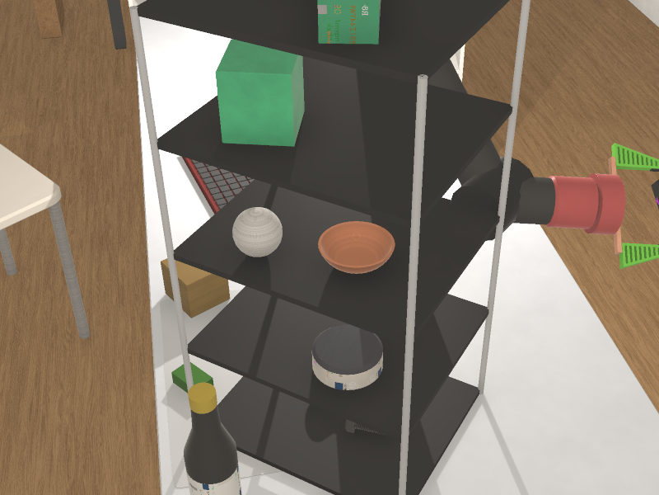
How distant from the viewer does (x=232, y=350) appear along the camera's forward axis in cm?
116.3

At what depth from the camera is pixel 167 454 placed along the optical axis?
123.5 cm

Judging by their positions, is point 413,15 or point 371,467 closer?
point 413,15

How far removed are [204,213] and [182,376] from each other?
0.429m

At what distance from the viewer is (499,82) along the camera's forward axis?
11.762 ft

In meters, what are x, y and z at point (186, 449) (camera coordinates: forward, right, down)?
(1.048, -0.160, 0.226)

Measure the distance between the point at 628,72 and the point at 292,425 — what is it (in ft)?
9.263

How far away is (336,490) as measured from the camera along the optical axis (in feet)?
3.849

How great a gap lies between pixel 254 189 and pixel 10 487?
1261mm

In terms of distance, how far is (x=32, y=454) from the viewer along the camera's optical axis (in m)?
2.167

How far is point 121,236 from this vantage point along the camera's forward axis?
2.838m

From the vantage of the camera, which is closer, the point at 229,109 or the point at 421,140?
the point at 421,140

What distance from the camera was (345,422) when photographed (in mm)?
1262

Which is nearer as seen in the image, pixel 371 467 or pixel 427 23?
pixel 427 23

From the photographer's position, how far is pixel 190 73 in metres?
2.105

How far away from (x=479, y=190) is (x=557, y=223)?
0.118m

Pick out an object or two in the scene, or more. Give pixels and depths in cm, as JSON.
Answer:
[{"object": "ball", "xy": [257, 232], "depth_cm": 103.1}, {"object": "box", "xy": [259, 95], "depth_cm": 94.2}]

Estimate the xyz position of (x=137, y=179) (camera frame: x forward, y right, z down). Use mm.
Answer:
(3087, -635, -224)
